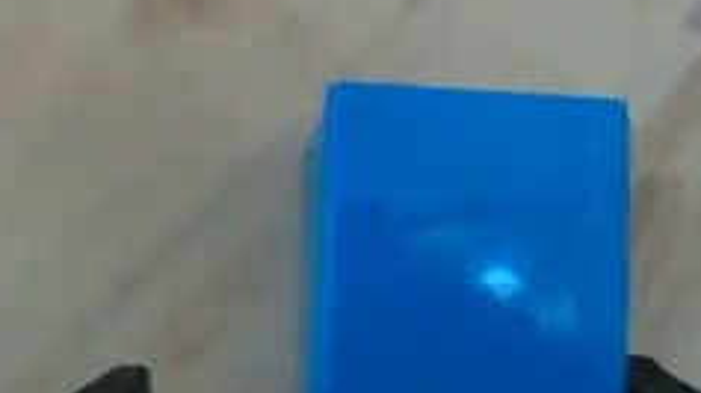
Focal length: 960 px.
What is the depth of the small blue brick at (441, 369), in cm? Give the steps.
Physical size: about 3.1 cm
Endpoints: (309, 367), (623, 372)
Size in pixels = sqrt((623 - 309)^2 + (372 - 367)^2) = 314 px
Depth = focal length * physical size / size in pixels = 960 * 3.1 / 314 = 9.5 cm
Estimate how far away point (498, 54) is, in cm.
13.1
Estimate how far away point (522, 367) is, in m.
0.094
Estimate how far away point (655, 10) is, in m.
0.132
